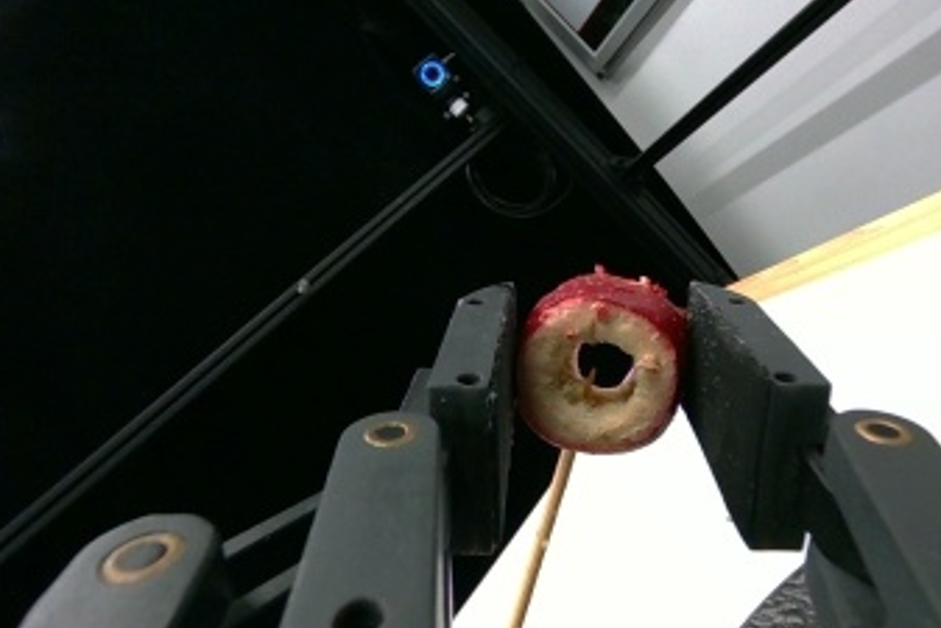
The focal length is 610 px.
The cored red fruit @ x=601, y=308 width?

2.3 cm.

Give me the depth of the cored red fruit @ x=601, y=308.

8.2 cm.

